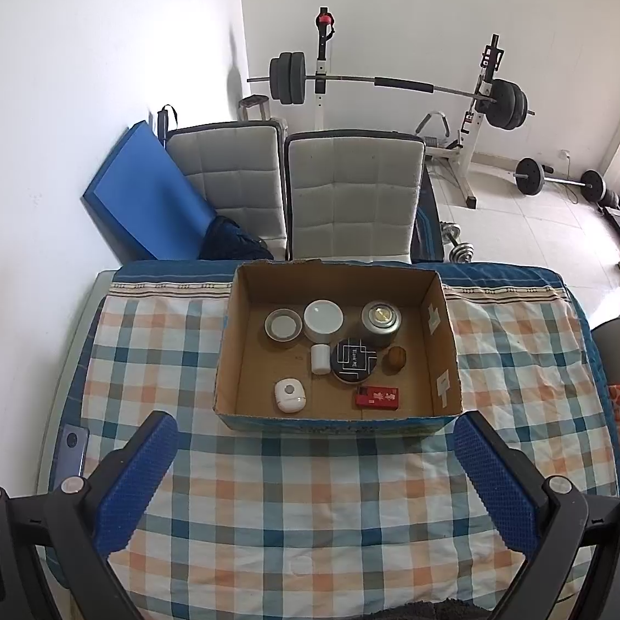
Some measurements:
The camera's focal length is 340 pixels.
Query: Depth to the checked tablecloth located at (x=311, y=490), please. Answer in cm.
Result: Roughly 43.4 centimetres.
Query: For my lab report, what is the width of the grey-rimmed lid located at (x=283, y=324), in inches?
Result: Roughly 2.5 inches.
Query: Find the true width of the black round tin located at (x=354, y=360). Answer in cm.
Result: Roughly 7.2 centimetres.
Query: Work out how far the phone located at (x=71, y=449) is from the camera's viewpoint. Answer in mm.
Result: Roughly 449 millimetres.
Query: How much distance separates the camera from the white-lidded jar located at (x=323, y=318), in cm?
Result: Roughly 54.6 centimetres.
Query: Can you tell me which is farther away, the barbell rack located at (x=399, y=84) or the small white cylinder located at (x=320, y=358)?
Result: The barbell rack.
